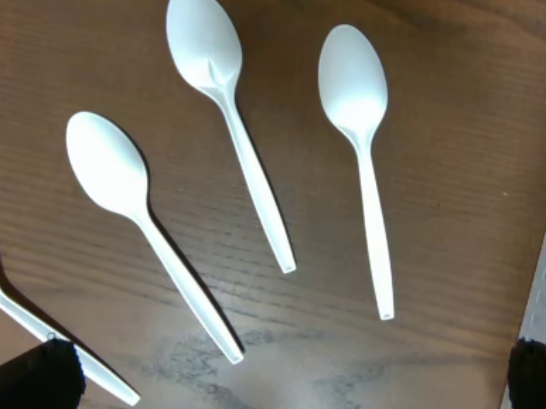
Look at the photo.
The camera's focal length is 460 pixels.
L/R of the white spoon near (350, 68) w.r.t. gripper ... right
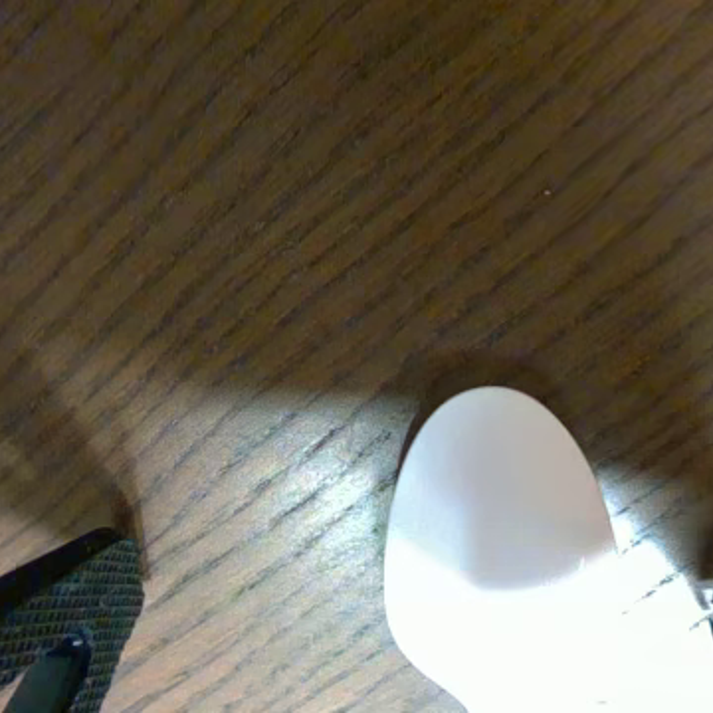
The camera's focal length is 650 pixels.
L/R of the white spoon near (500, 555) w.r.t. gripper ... right
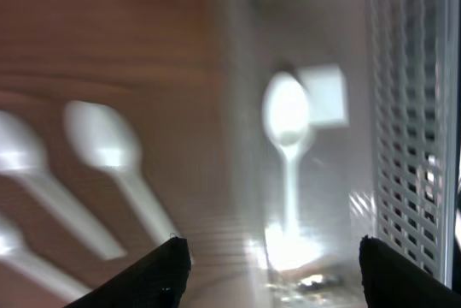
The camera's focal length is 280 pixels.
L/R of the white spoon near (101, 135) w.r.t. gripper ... left
